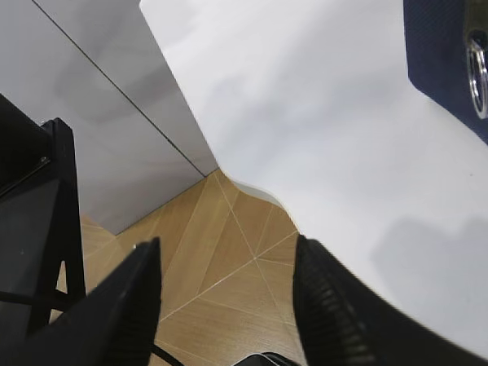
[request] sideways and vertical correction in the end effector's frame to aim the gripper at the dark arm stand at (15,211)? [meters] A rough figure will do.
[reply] left 0.21 and down 0.13
